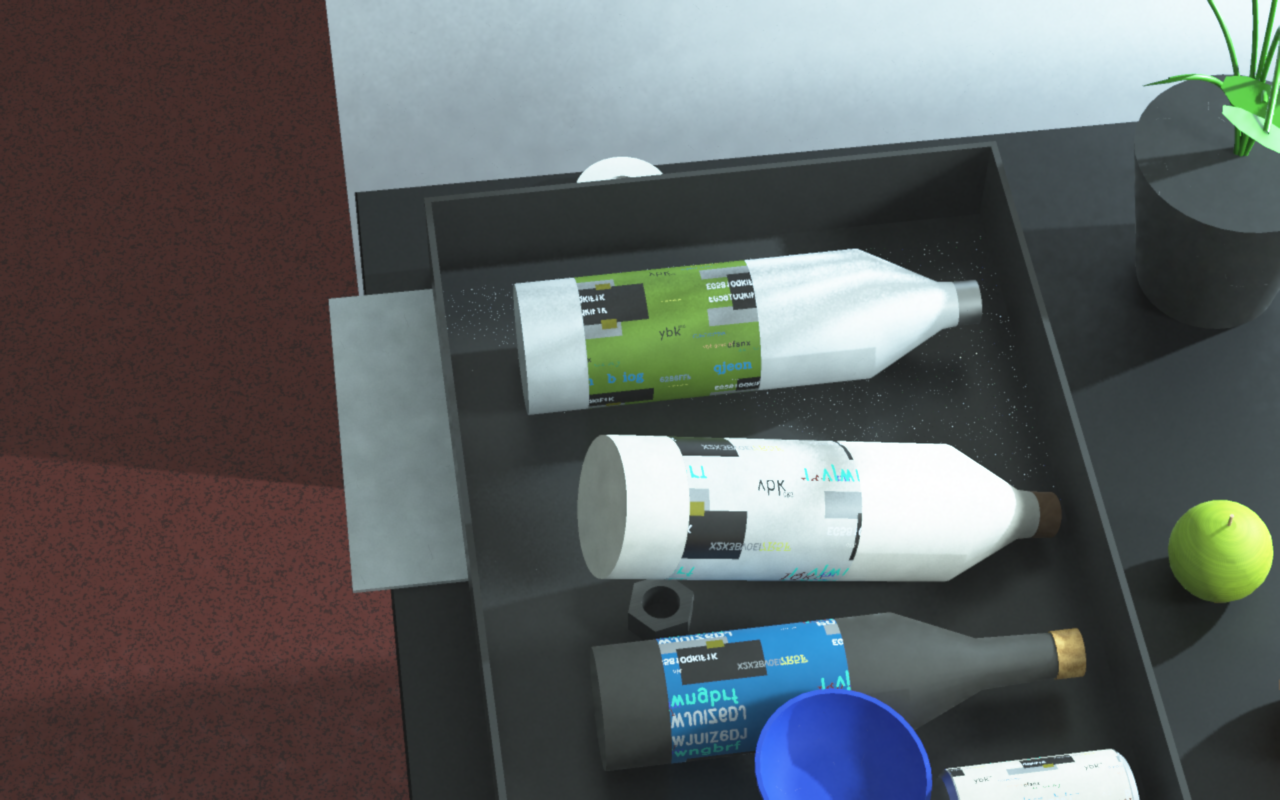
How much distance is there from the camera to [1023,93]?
2.377 m

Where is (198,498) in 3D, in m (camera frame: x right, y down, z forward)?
(-0.445, 0.099, 2.725)

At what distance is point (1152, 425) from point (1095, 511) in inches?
5.87

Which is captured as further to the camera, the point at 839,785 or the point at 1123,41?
the point at 1123,41

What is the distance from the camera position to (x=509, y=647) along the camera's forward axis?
1718mm

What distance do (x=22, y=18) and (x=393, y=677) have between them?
1.001 metres

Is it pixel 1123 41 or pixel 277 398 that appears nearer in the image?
pixel 1123 41

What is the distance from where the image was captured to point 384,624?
263.8 centimetres

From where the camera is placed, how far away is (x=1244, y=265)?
5.925 feet

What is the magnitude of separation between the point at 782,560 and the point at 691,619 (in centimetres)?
10.1

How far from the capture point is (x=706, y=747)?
162.8 cm

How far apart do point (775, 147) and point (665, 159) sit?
0.098 m

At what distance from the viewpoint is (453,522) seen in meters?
1.775

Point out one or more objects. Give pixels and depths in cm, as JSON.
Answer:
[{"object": "nut", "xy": [656, 595], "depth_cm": 173.2}]

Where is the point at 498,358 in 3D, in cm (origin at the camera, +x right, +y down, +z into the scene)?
(-9.7, -2.9, 185.7)

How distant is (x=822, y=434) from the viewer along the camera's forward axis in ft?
5.977

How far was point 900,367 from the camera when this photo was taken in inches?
73.09

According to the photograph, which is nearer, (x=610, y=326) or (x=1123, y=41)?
(x=610, y=326)
